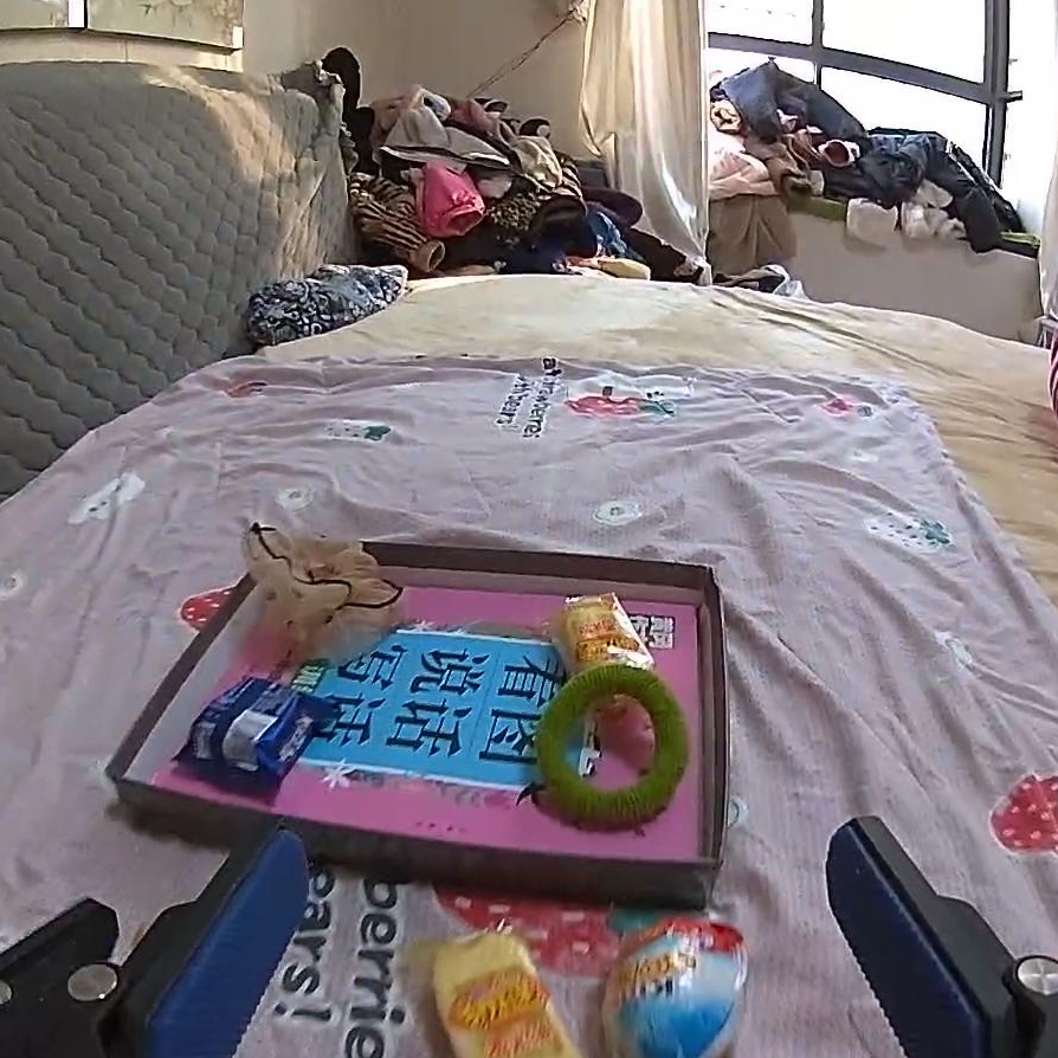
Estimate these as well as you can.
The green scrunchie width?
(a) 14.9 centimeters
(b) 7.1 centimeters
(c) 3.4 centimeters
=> (b)
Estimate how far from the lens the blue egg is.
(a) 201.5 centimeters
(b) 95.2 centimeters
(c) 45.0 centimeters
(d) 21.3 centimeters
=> (d)
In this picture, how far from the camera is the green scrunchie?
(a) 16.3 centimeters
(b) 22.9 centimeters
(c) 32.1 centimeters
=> (c)
